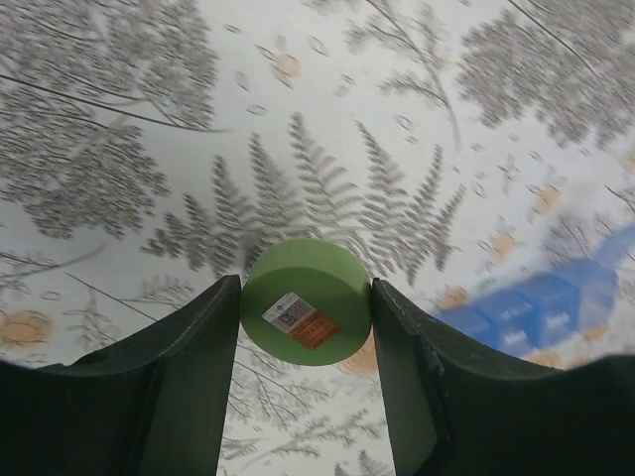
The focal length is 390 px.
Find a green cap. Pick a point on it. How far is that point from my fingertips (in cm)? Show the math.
Where the fingertips would meet: pixel (306, 288), depth ≈ 14.9 cm
Green cap: pixel (309, 297), depth ≈ 13.5 cm
Forward = object depth - fingertip depth = 13.5 - 14.9 = -1.4 cm
Right of the fingertips ≈ 0.1 cm
Down from the fingertips ≈ 0.1 cm
Total distance = sqrt(forward^2 + right^2 + down^2) = sqrt((-1.4)^2 + 0.1^2 + 0.1^2) = 1.4 cm
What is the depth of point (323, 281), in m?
0.131
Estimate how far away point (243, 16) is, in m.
0.143
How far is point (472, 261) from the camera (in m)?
0.222
